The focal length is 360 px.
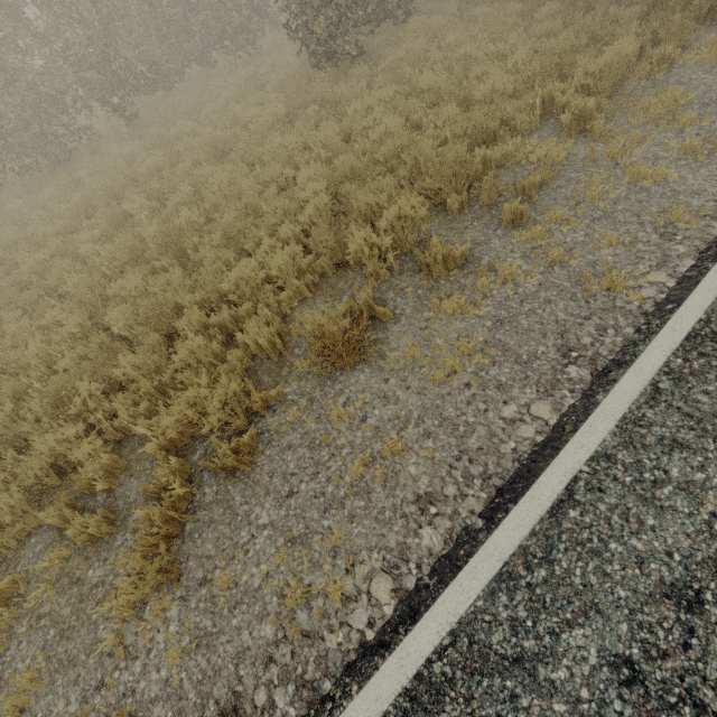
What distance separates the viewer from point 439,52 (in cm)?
962

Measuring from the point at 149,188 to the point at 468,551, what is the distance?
35.5ft

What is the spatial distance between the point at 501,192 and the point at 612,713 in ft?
18.3

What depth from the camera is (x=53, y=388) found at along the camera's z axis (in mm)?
4590

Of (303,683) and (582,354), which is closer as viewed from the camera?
(303,683)

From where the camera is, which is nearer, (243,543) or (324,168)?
(243,543)

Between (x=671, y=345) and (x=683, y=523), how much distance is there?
1.51 metres

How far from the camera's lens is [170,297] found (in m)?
5.50

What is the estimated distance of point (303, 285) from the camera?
5.29m

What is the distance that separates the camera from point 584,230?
4.38 metres

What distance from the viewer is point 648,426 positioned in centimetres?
271

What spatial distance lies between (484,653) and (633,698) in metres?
0.75

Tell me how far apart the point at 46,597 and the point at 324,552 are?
2.82m

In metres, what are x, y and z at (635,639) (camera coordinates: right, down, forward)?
(1.58, 1.60, 2.04)

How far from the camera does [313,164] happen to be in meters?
7.20

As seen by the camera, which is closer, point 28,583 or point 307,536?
point 307,536

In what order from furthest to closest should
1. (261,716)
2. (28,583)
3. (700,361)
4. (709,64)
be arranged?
1. (709,64)
2. (28,583)
3. (700,361)
4. (261,716)

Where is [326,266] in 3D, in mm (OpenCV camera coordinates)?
(-481, -1392, 5398)

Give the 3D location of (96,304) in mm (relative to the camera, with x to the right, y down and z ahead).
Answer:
(-4538, -943, 6219)

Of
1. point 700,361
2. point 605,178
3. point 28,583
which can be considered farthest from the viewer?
point 605,178

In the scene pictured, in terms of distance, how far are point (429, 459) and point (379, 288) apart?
2.45 metres

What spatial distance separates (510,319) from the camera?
3.88 metres

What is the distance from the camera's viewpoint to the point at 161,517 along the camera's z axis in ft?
10.8
